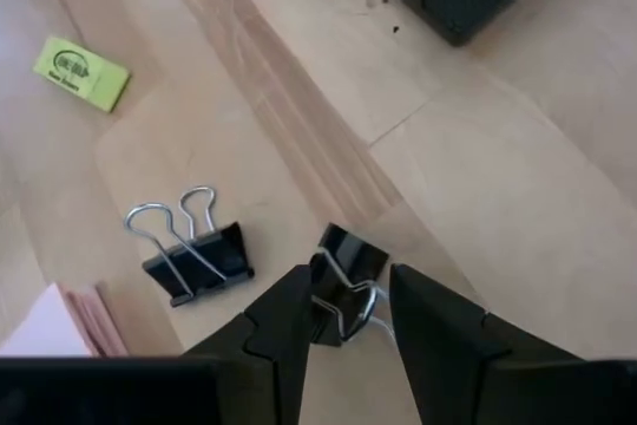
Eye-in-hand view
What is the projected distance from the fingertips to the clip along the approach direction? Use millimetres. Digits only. 7
